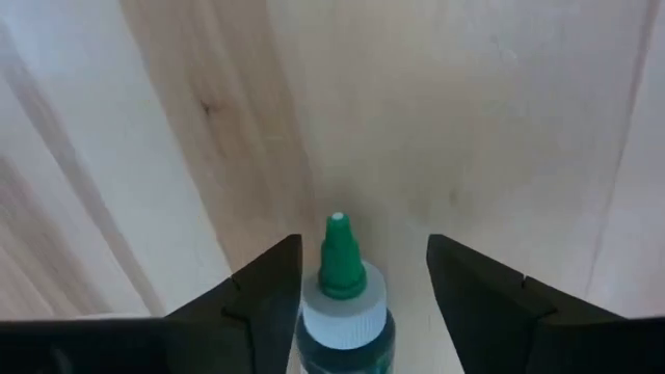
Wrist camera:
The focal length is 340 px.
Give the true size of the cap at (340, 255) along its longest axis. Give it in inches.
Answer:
1.0 in
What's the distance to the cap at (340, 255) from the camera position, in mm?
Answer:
97 mm
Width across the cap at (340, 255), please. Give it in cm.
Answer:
1.2 cm
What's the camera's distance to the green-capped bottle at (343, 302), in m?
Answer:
0.097 m
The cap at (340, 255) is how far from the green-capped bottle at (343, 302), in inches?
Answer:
0.5 in
